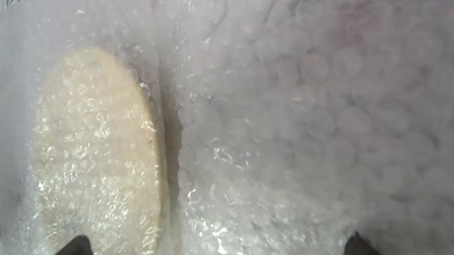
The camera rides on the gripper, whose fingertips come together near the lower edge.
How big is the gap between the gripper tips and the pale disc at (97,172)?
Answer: approximately 122 millimeters
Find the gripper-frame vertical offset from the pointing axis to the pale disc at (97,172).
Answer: down by 32 millimeters
